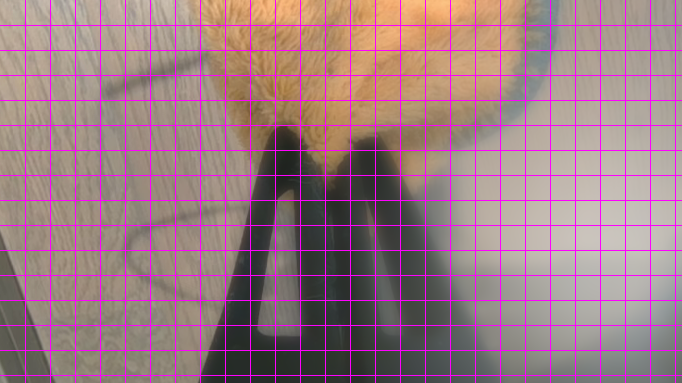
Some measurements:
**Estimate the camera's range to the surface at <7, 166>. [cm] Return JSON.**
{"estimate_cm": 47.4}

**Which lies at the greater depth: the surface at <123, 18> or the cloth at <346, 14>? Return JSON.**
{"estimate": "surface at <123, 18>"}

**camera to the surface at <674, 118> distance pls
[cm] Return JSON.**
{"estimate_cm": 49.8}

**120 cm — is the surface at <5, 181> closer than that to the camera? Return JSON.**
{"estimate": true}

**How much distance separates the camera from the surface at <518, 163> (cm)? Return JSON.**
{"estimate_cm": 50.6}

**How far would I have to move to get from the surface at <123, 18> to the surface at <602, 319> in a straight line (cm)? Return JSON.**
{"estimate_cm": 45.5}

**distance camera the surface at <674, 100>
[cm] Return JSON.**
{"estimate_cm": 49.2}

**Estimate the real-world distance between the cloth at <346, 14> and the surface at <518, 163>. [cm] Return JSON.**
{"estimate_cm": 39.6}

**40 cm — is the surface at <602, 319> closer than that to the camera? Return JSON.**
{"estimate": false}

